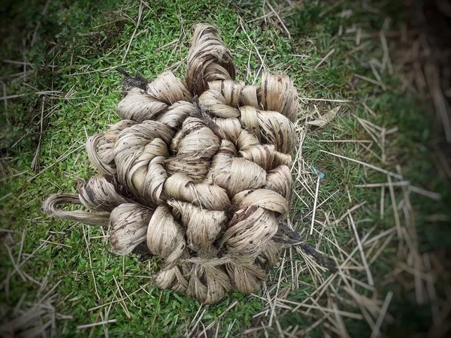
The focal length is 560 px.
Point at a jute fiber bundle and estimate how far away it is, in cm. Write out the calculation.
Pixel: (196, 173)
Edges: (167, 288), (216, 31)
Apparent size = √((216 - 167)² + (288 - 31)²) = 262 px
Real size ≈ 60.0 cm
Distance from the camera = focal length × real size / apparent size = 560 × 60.0 / 262 = 128.2 cm
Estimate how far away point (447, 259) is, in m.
1.024
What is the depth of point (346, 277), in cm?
125.1
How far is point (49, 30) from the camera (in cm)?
145.3
